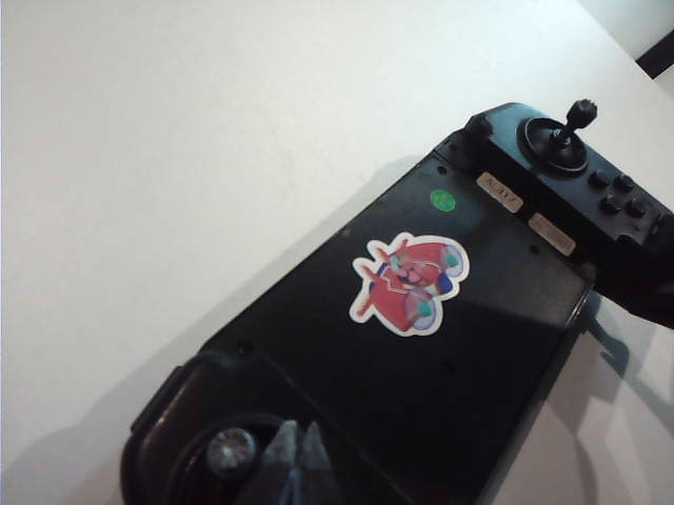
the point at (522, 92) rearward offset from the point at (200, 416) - 0.17 m
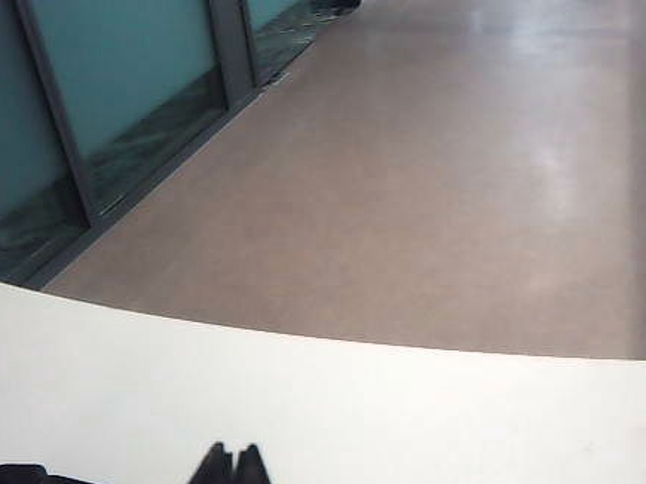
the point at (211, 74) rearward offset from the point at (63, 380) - 2.19 m
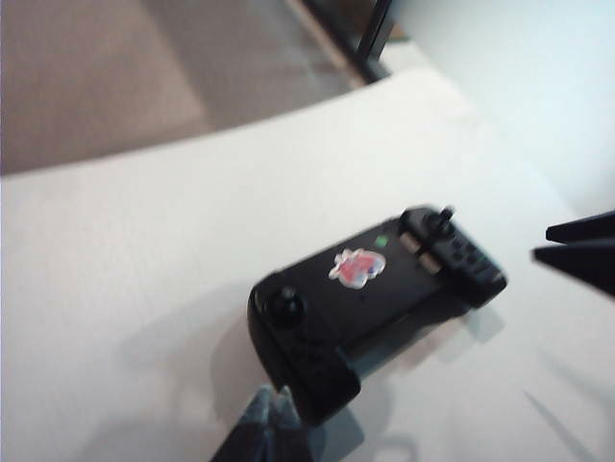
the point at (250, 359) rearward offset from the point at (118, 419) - 0.04 m
